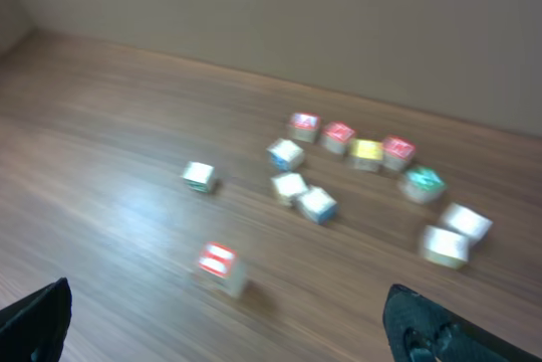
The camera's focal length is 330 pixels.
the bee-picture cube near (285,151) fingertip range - 38.9 cm
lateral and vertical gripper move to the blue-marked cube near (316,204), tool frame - right: 11.1 cm; down: 13.0 cm
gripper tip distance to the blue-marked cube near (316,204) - 34.1 cm
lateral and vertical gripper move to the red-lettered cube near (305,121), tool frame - right: 11.5 cm; down: 5.2 cm
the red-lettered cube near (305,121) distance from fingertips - 43.4 cm
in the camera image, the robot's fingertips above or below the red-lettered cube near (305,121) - below
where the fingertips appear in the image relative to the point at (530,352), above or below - above
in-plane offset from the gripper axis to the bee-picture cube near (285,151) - right: 8.0 cm; down: 8.5 cm
